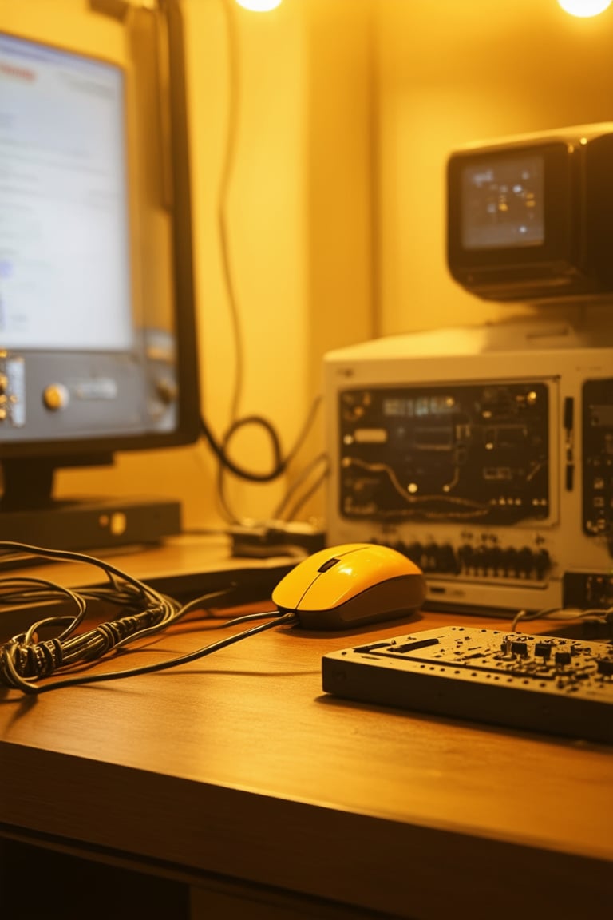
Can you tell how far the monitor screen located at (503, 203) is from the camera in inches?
49.3

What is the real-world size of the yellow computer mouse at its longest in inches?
4.3

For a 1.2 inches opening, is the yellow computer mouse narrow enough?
no

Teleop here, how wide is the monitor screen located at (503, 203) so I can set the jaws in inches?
3.1

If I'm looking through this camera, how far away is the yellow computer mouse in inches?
44.3

